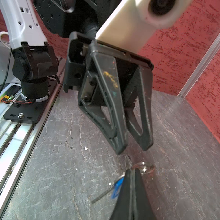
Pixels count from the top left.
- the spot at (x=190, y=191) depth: 12in.
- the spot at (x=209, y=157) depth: 17in.
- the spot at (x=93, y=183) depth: 11in.
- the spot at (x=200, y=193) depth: 12in.
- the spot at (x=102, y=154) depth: 13in.
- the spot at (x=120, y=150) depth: 4in.
